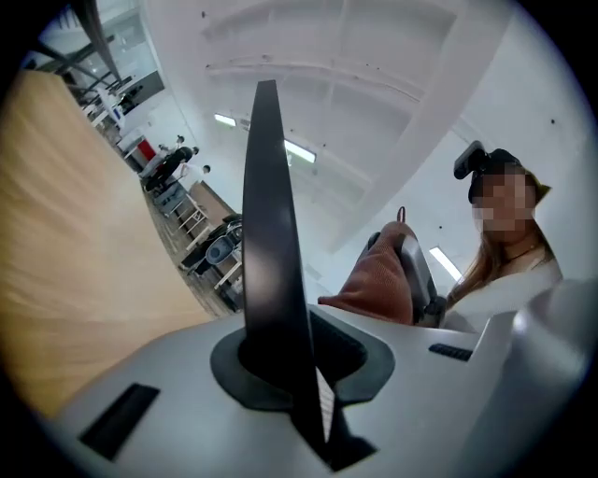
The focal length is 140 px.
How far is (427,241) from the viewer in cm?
262.9

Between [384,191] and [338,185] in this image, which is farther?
[338,185]

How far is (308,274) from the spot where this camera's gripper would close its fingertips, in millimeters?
3321

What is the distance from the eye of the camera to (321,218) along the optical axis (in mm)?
4026

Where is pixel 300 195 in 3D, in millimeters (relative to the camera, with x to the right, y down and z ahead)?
(78, -1297, 4276)

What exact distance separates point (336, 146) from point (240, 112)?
3.633 m

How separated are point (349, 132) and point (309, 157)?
0.940 meters

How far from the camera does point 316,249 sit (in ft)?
12.091

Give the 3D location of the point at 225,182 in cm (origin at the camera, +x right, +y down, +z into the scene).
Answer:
(-254.0, -193.3, 447.8)

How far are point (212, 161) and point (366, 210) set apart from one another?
6.052m

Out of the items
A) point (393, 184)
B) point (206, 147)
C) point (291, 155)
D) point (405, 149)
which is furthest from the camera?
point (206, 147)

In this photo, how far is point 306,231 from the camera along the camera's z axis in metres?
3.881

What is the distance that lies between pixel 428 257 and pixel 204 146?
8894 millimetres

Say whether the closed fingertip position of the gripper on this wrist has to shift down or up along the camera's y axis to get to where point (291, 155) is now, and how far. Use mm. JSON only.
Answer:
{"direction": "up", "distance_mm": 1989}

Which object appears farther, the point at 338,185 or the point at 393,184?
the point at 338,185

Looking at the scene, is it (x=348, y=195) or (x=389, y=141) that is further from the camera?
(x=348, y=195)

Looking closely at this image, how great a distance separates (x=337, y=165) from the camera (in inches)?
120.50

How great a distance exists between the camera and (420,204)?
2.267 m

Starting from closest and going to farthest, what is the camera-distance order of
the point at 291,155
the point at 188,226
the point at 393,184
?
1. the point at 393,184
2. the point at 291,155
3. the point at 188,226

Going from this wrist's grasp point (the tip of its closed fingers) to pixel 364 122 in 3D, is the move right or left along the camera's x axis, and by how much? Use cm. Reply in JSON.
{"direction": "right", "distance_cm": 117.2}

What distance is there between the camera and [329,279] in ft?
10.671

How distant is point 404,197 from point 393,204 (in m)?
0.312

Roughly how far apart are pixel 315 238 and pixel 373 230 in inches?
64.71

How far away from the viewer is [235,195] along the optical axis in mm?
4293

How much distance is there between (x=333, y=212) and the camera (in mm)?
4052

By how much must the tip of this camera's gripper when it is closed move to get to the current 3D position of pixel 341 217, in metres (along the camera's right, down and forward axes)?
(1.256, -0.614, 3.860)

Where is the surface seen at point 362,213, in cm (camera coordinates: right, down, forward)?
(81.7, -30.6, 169.4)
